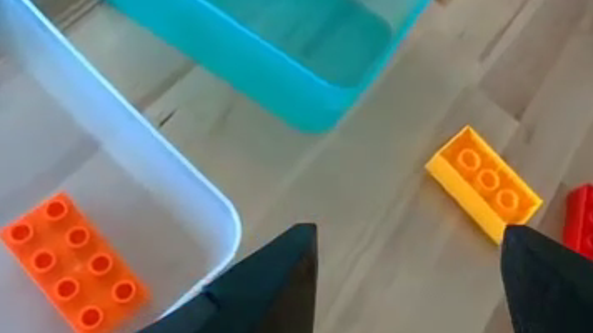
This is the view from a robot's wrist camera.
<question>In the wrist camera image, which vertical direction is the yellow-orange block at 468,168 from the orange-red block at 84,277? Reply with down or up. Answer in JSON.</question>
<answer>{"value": "up"}</answer>
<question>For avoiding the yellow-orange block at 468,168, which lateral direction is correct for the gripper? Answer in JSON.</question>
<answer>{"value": "left"}</answer>
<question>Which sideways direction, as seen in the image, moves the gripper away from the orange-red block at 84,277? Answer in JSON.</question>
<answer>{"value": "right"}</answer>
